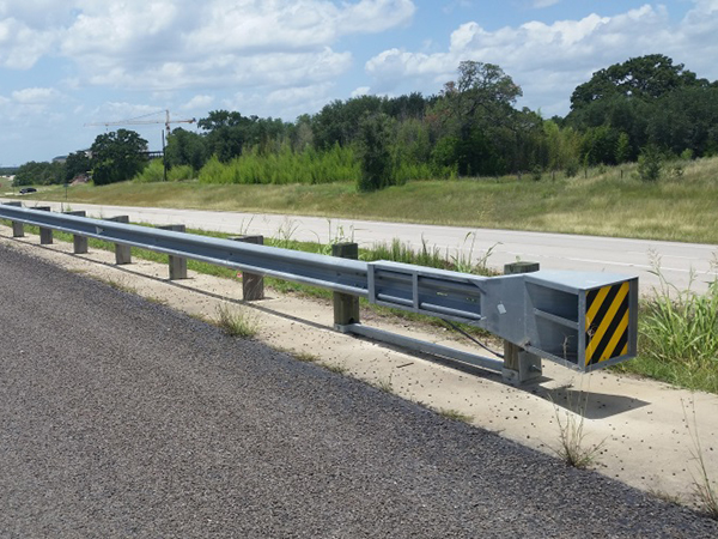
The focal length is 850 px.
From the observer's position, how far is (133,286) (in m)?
11.9

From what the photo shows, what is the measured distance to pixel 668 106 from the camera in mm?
66312

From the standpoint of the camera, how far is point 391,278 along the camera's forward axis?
7.82 meters

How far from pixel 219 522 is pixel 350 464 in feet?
3.22

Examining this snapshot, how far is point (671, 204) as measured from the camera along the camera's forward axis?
1169 inches

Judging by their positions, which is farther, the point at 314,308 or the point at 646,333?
the point at 314,308

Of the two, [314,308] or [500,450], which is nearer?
[500,450]

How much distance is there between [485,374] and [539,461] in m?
1.95

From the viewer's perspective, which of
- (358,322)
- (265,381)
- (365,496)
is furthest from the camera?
(358,322)

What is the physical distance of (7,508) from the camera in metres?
4.53

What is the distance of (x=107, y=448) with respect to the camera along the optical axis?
5.35 m

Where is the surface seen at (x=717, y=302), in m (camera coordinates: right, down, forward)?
(3.32, 0.30, 7.84)

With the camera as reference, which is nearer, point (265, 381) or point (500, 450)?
point (500, 450)

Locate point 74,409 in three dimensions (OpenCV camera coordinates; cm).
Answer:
(-208, 102, 621)

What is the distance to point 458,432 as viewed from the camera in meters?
5.50

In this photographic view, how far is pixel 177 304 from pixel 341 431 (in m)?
5.30

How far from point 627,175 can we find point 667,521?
35.0m

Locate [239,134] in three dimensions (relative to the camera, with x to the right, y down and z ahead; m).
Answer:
(-10.77, -12.18, 76.69)

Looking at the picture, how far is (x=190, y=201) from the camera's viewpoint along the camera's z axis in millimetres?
53469

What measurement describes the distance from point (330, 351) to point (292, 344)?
52cm

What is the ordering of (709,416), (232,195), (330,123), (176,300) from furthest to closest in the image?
(330,123), (232,195), (176,300), (709,416)

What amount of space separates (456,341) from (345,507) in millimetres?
4085

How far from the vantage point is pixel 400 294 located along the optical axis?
25.5ft
